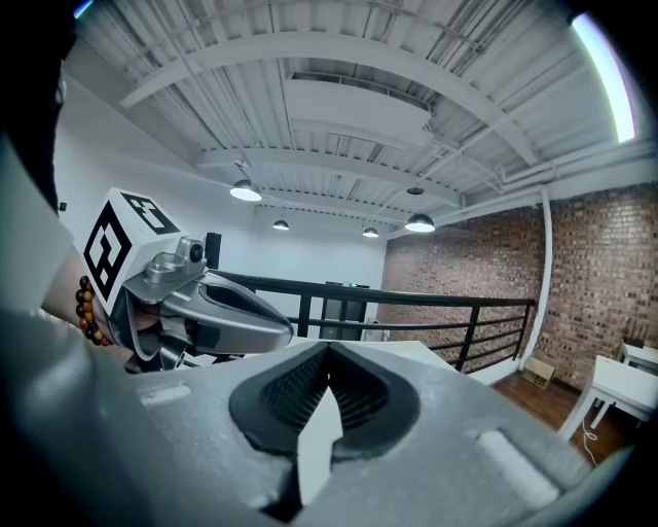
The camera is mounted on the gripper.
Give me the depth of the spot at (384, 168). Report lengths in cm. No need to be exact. Approx. 247 cm
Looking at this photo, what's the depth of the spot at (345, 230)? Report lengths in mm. Approx. 5998 mm
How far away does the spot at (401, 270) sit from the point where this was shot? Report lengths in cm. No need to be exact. Approx. 516 cm
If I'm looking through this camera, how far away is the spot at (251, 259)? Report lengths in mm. Approx. 5630 mm
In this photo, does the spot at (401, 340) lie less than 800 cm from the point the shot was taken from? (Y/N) Y
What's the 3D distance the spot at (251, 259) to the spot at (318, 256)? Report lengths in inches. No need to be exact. Approx. 103 in
